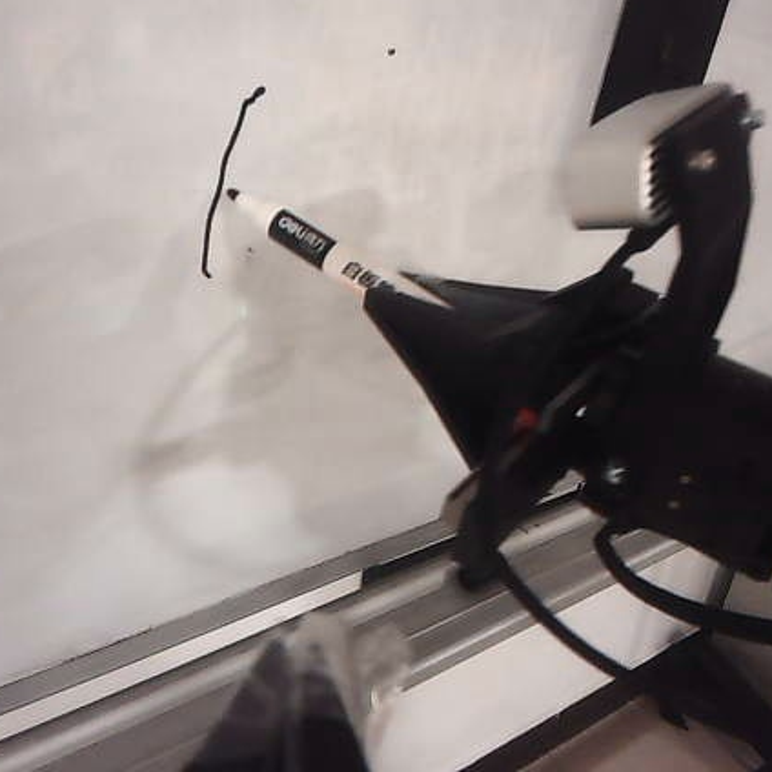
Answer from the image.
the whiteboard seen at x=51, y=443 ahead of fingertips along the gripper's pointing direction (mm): 217
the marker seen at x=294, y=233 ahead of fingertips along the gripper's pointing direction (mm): 231
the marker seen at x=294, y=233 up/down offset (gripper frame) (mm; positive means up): -39
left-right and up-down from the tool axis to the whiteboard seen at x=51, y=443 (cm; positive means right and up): [-12.6, -12.8]
